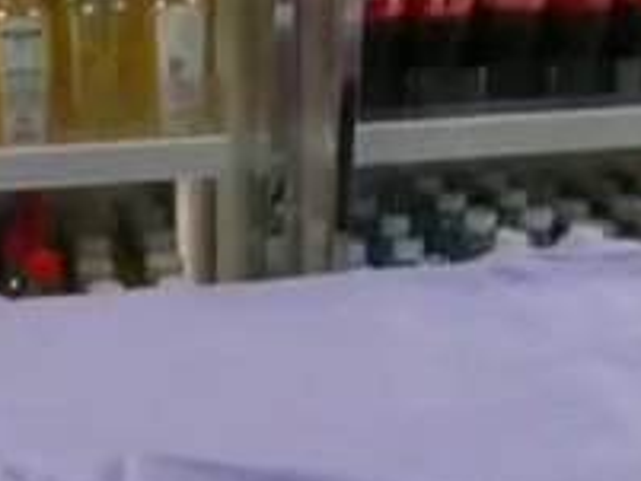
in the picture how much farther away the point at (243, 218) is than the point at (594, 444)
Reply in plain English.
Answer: It's 615 millimeters deeper.
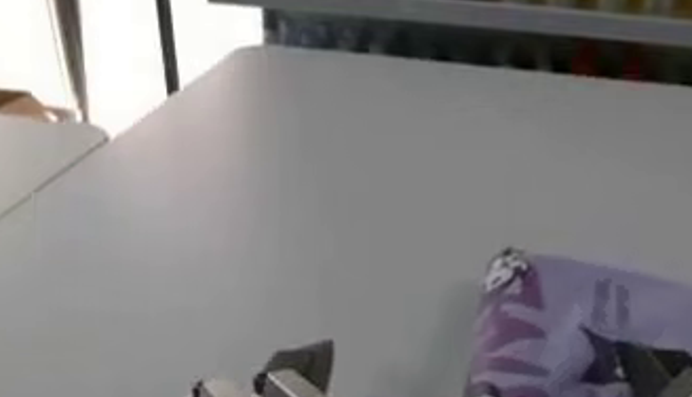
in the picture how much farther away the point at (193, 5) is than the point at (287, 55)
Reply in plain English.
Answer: It's 1160 millimeters deeper.
